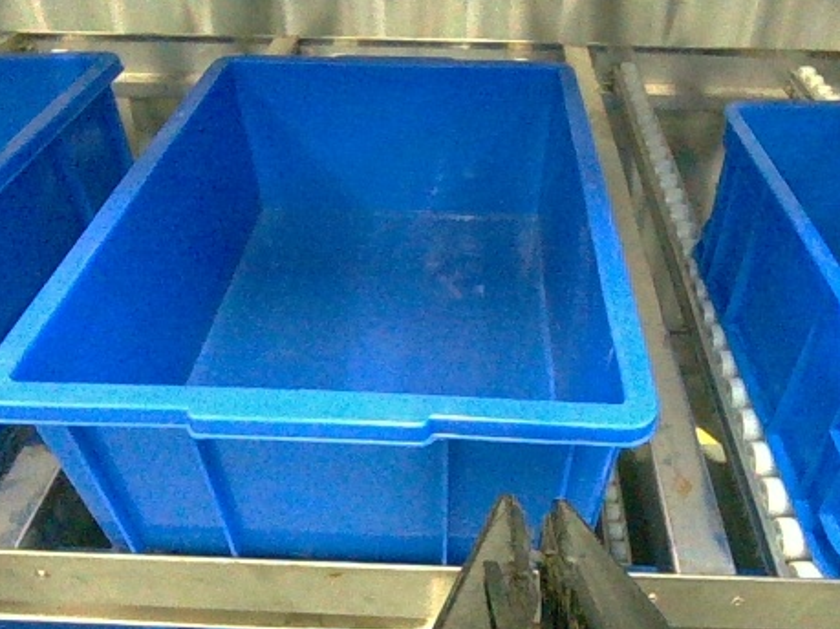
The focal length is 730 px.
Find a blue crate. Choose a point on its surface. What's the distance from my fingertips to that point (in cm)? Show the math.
Where the fingertips would meet: pixel (524, 514), depth ≈ 10.2 cm
Blue crate: pixel (341, 322), depth ≈ 68.2 cm
Ahead = object depth − fingertip depth = 68.2 − 10.2 = 58.0 cm
Right of the fingertips ≈ -11.9 cm
Down from the fingertips ≈ -5.6 cm
Straight-line distance = √(ahead² + right² + down²) = √(58.0² + (-11.9)² + (-5.6)²) = 59.5 cm
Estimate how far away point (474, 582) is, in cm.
7.8
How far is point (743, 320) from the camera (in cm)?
64.5
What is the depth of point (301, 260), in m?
0.766
